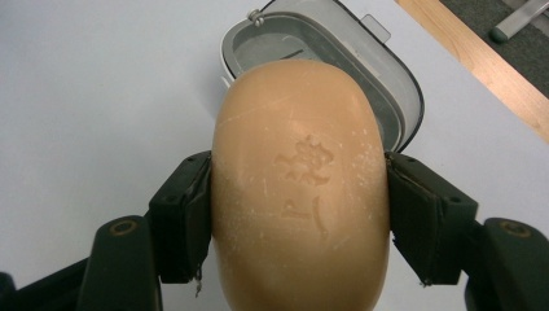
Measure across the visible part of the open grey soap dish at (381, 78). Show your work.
Real size ≈ 11.8 cm
Edges: (238, 23), (422, 100)
Size in the image = √((422 − 238)² + (100 − 23)²) = 199 px
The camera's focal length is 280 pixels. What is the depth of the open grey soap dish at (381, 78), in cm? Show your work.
Distance from the camera = focal length × real size / size in the image = 280 × 11.8 / 199 = 16.6 cm
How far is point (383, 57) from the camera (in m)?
0.165
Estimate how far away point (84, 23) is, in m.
0.222
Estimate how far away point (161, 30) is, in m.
0.226
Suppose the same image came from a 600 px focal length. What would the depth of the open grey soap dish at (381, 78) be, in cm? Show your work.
Distance from the camera = focal length × real size / size in the image = 600 × 11.8 / 199 = 35.6 cm
